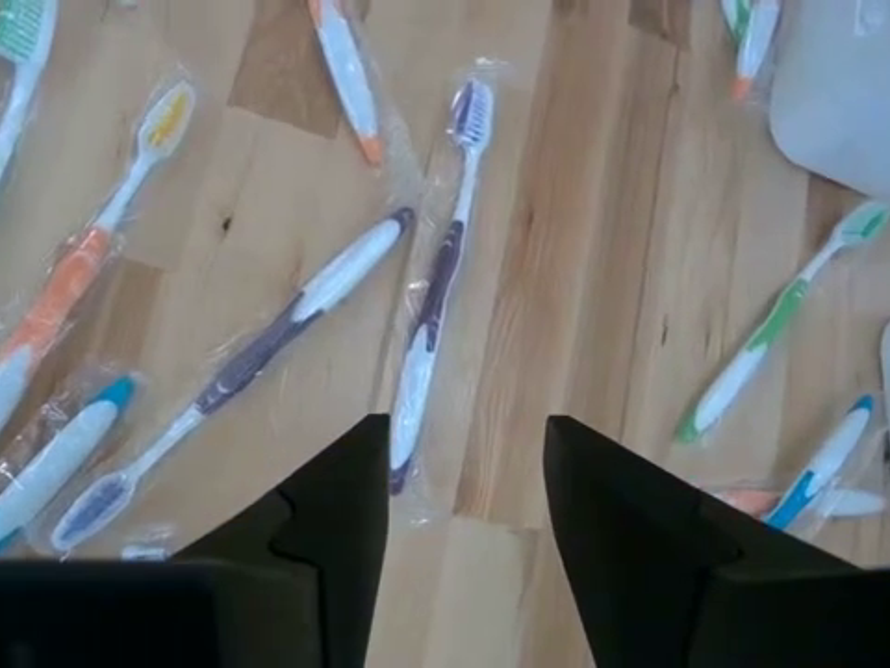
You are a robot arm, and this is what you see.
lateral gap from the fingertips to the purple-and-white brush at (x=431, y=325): Left: 2 millimetres.
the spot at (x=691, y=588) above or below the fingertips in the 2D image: Below.
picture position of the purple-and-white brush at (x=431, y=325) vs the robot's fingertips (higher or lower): Higher.
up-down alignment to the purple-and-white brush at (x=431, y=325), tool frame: Down: 31 millimetres.
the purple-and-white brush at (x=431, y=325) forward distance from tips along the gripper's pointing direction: 150 millimetres.
